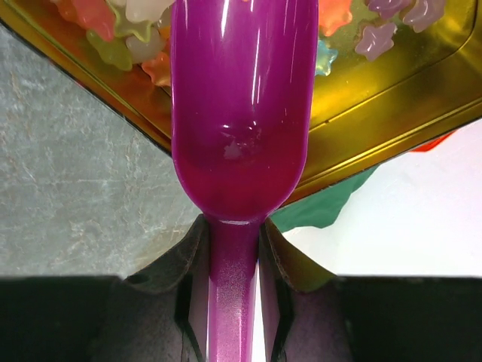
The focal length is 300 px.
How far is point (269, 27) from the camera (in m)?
0.10
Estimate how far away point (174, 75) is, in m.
0.11
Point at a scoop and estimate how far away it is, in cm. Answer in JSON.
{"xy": [243, 56], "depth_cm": 10.5}
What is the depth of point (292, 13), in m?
0.10
